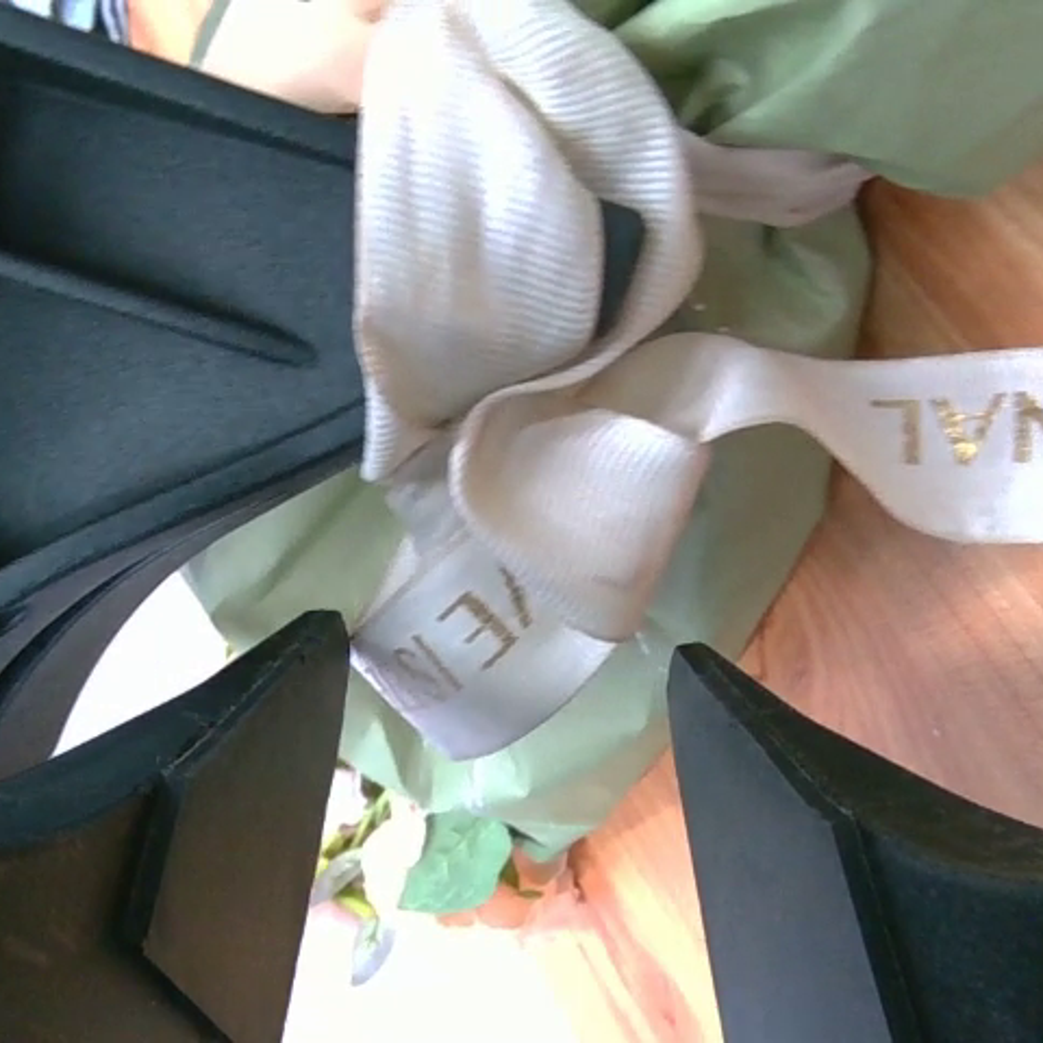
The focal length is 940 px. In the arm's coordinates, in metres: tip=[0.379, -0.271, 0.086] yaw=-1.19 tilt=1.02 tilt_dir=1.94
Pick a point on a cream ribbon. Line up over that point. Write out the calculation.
Cream ribbon: at (544, 429)
Going straight down, the gripper lands at: (750, 521)
Offset right in the picture ≈ 0.010 m (measured in the arm's xy plane; from this camera angle, the point appears left of the landing spot)
Offset up in the picture ≈ 0.057 m
Picture right, in the arm's axes = (cos(yaw), sin(yaw)) = (cos(-1.19), sin(-1.19)) = (0.372, -0.928)
Picture up, in the arm's axes = (-sin(yaw), cos(yaw)) = (0.928, 0.372)
Move = offset right × picture right + offset up × picture up = 0.010 × (0.372, -0.928) + 0.057 × (0.928, 0.372) = (0.057, 0.012) m
Goal = tip + move = (0.379, -0.271) + (0.057, 0.012) = (0.436, -0.259) m
Distance to move = √(0.057² + 0.012²) = 0.058 m
Lined up to begin with (within 0.02 m)? 0.058 ≥ 0.02, so no
